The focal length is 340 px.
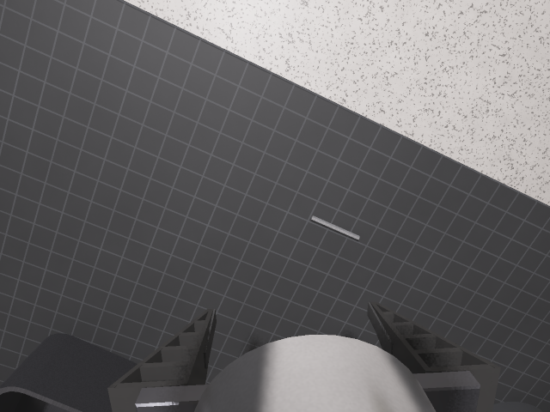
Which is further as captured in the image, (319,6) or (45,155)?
(319,6)

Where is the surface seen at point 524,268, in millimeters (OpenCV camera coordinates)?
(191, 48, 261)

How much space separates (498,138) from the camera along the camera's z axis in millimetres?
1047

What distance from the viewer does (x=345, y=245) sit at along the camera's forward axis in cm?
25.2

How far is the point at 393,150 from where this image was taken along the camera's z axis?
234mm

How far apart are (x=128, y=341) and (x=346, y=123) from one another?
235mm

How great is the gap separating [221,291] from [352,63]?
35.43 inches

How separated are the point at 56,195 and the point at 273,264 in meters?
0.16

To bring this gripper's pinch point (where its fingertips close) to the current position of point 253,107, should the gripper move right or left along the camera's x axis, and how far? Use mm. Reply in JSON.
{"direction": "left", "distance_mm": 21}

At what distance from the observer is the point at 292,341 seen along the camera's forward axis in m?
0.08

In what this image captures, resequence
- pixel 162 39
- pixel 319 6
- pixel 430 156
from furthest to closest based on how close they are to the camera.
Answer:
pixel 319 6 > pixel 430 156 > pixel 162 39

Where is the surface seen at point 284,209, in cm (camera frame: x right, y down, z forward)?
(0.6, 0.3, 24.4)

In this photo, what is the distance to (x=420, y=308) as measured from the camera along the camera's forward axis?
0.27 meters

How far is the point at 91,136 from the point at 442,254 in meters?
0.26

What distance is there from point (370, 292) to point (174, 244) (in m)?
0.15

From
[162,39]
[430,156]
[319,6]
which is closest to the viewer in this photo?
[162,39]

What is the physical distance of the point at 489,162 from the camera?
1.07 m

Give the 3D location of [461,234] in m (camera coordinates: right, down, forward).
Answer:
(0.138, 0.021, 0.252)

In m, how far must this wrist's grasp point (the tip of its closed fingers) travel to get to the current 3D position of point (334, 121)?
0.14

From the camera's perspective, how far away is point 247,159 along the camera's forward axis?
0.23 meters

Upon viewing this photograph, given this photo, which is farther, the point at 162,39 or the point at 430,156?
the point at 430,156

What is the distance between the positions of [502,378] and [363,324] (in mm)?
134

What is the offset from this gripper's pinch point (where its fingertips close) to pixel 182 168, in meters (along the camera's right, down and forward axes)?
(-0.070, -0.069, 0.093)

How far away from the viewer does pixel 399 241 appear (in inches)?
9.94

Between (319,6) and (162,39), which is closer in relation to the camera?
(162,39)

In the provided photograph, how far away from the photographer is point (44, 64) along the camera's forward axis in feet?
0.70
